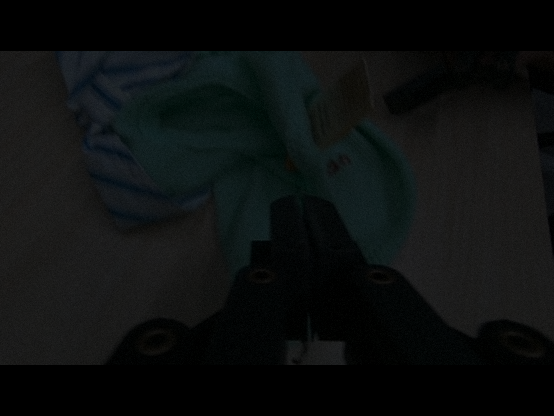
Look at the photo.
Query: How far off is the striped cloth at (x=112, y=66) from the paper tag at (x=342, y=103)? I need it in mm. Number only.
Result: 123
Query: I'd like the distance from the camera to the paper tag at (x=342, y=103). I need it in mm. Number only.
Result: 143
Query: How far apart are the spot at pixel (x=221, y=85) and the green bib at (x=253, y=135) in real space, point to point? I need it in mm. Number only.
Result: 31
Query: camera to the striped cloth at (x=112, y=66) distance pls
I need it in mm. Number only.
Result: 172
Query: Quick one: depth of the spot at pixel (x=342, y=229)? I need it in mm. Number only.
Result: 87
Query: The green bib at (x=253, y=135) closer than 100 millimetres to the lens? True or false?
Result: False
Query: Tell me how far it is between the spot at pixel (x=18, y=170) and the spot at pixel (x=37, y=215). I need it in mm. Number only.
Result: 30
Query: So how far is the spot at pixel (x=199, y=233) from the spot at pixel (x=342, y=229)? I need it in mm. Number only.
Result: 99
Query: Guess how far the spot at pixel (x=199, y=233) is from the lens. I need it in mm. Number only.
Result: 168
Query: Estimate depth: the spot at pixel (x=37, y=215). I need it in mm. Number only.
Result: 155
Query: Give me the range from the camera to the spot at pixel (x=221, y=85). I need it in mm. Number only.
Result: 173
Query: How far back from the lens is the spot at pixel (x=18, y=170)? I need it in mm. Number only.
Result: 164
